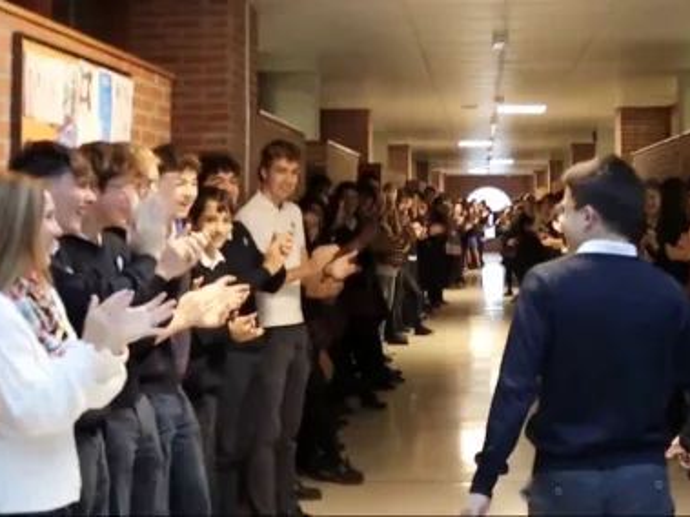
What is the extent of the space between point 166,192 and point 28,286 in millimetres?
967

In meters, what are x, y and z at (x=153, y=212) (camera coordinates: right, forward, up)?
(-0.58, 3.48, 0.14)

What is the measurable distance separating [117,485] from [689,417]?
1.66 m

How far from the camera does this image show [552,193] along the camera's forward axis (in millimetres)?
11600

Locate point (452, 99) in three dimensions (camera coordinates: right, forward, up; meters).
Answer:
(1.38, 14.30, 2.05)

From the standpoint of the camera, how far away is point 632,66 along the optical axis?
1114 centimetres

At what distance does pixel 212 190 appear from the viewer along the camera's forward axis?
178 inches

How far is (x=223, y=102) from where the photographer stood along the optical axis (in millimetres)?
6989

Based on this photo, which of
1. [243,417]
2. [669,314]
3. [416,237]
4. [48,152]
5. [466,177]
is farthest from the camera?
[466,177]

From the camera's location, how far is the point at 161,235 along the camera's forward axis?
3.52 m

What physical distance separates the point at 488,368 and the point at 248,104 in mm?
3443

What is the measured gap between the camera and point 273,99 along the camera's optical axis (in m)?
12.3

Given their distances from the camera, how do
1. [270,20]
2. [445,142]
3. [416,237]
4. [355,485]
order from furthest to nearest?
[445,142] > [416,237] > [270,20] > [355,485]

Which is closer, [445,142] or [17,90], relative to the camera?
[17,90]

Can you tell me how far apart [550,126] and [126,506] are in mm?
15585

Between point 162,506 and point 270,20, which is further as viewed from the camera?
point 270,20

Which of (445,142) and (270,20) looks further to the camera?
(445,142)

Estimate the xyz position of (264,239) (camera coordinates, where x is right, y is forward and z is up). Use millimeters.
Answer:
(-347, 4925, 84)

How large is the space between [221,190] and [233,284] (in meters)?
0.42

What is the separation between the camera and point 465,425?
23.7 feet

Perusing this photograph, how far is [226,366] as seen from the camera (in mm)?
4495

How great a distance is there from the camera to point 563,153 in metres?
24.9

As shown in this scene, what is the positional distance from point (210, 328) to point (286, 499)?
1123mm
